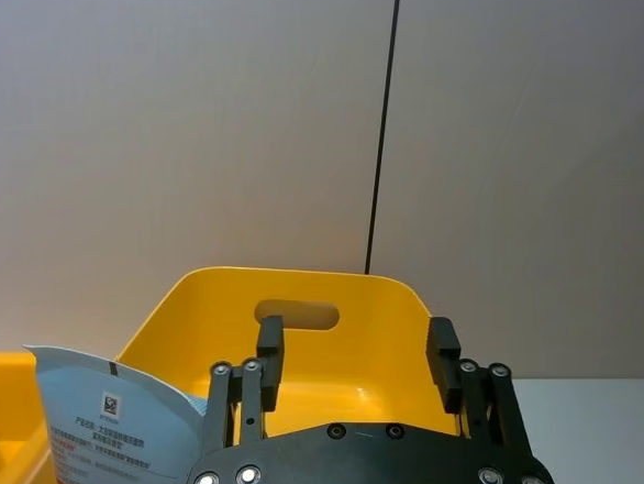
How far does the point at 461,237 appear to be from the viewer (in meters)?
0.41

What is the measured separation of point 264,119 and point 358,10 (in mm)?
114

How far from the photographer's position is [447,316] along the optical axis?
1.439ft

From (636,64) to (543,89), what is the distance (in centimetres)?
8.6

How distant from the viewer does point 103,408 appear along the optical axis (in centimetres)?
14.3

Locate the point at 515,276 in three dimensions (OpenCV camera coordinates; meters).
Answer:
(0.196, 0.035, 0.430)

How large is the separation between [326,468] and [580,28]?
1.343ft

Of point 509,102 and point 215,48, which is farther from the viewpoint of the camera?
point 509,102

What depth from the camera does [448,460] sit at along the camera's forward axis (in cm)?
10.9

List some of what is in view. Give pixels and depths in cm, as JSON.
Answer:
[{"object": "pale blue tube", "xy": [110, 424], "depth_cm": 14.3}]

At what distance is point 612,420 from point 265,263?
37.1 centimetres

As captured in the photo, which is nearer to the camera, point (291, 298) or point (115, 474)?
point (115, 474)

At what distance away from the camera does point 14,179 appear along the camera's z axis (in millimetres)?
361

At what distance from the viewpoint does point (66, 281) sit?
1.289 feet

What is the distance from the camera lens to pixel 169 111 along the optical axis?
355 millimetres

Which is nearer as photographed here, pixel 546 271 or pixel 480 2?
pixel 480 2

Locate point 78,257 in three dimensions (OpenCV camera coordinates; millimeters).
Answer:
(-217, 14, 387)

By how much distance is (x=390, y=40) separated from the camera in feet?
1.15
